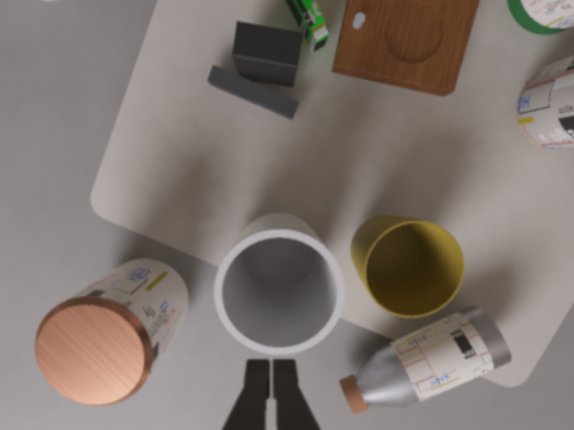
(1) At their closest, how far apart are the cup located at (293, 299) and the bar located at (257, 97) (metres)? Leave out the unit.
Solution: 0.076
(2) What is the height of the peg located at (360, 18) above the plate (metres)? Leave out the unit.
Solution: 0.010
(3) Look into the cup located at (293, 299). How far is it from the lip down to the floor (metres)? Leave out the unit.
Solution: 0.107
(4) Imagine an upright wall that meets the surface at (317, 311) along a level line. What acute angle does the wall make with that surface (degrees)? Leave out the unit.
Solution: 1
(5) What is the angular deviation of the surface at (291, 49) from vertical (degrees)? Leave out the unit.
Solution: 89
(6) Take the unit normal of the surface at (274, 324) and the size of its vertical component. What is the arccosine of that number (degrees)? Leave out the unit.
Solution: 89
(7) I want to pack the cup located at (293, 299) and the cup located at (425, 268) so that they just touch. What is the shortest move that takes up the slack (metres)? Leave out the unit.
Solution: 0.020
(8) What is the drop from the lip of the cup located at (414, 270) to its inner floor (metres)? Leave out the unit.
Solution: 0.066
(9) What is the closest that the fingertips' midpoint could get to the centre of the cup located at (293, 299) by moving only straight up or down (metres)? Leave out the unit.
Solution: 0.005
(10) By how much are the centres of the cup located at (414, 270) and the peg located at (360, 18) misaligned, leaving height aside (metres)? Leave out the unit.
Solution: 0.177
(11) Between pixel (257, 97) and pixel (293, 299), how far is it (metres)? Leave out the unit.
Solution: 0.160
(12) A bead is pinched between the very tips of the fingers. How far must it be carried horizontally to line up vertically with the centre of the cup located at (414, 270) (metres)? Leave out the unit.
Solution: 0.096
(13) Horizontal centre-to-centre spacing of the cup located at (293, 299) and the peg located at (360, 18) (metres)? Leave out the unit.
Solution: 0.187
